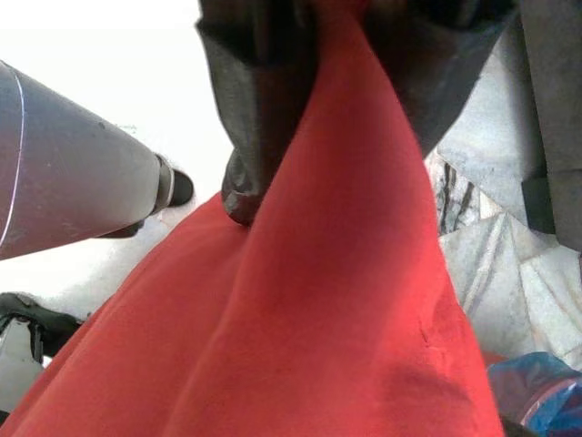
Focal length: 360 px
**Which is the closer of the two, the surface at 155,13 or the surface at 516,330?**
The surface at 155,13

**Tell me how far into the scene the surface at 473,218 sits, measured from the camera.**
About 0.827 metres

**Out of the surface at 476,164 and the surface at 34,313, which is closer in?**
The surface at 34,313

